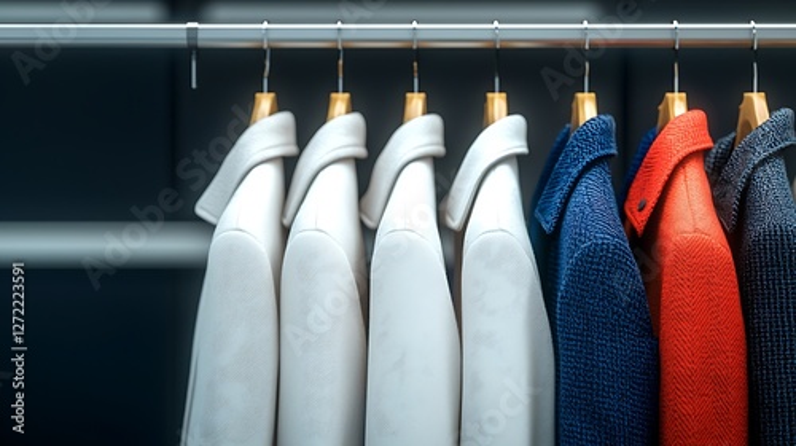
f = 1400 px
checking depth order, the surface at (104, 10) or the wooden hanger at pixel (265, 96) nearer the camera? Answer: The wooden hanger at pixel (265, 96).
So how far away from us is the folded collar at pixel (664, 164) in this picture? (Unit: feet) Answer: 4.9 ft.
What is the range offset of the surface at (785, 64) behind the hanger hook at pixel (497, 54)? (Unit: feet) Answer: 1.0 ft.
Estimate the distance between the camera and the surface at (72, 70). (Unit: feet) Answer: 6.5 ft.
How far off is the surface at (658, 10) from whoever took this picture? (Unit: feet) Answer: 6.4 ft.
